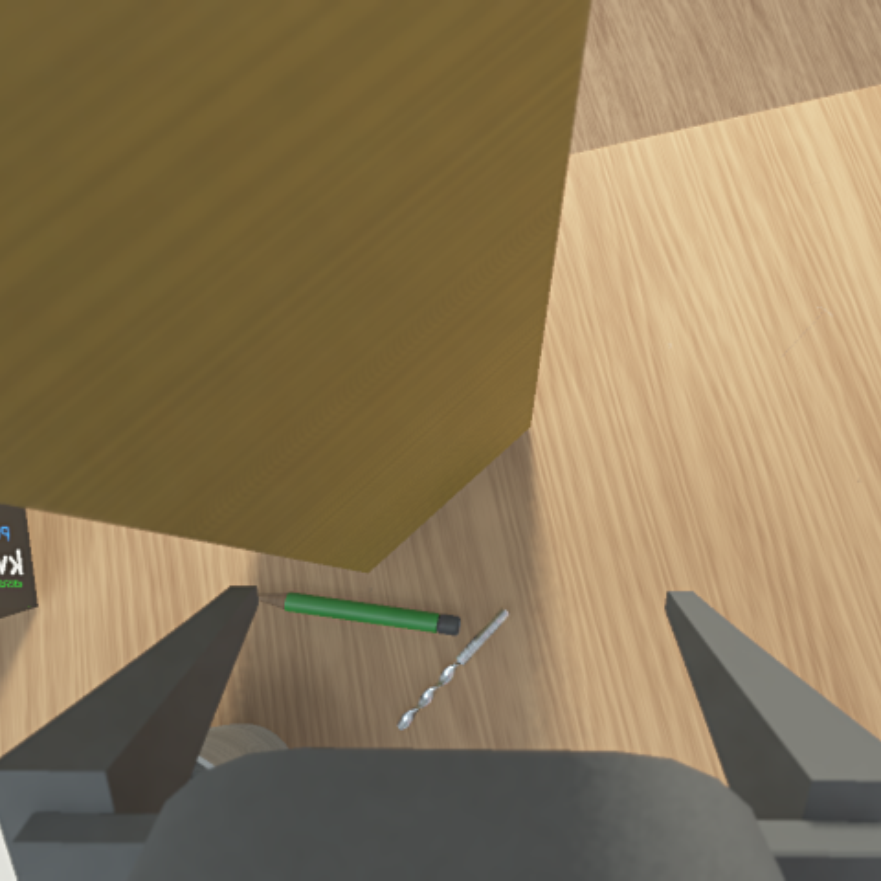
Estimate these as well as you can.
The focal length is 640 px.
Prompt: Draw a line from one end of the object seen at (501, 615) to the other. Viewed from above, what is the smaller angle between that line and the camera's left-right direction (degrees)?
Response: About 46°.

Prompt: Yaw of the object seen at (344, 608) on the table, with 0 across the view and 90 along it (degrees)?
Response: About 8°.

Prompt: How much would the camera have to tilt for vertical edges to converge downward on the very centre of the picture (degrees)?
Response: About 15°.

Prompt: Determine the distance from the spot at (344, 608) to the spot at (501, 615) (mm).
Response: About 64 millimetres.

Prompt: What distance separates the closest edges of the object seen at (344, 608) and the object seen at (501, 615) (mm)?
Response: About 5 millimetres.

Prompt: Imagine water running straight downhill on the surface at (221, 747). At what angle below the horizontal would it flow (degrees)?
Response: About 89°.

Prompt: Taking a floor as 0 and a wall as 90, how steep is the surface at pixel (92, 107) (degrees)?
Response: About 90°.

